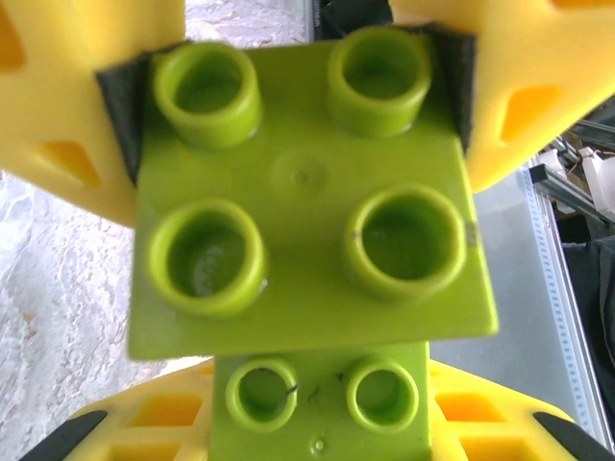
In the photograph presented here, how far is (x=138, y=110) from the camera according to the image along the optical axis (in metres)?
0.04

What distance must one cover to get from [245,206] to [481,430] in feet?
0.16

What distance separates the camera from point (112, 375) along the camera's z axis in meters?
0.18

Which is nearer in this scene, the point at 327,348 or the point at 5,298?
the point at 327,348

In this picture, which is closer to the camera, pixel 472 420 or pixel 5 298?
pixel 472 420

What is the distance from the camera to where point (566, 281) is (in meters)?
0.65

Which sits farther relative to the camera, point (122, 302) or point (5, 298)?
point (122, 302)

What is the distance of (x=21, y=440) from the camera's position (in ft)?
0.51

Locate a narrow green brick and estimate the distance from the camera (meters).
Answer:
[322, 404], 0.051 meters

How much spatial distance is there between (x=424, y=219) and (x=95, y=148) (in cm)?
3.2

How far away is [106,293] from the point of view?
19.0 centimetres

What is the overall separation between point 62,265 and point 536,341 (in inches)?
21.80

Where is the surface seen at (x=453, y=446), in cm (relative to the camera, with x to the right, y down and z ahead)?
(2.0, 3.0, 5.3)

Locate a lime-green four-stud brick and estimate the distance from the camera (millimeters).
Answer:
[307, 221], 38 millimeters

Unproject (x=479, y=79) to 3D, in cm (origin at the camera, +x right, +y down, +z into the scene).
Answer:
(1.5, -1.3, 3.3)

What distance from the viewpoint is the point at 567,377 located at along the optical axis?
0.54 m

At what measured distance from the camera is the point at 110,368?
18.2 cm

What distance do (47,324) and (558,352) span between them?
62.5 cm

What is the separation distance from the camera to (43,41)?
2.8 cm
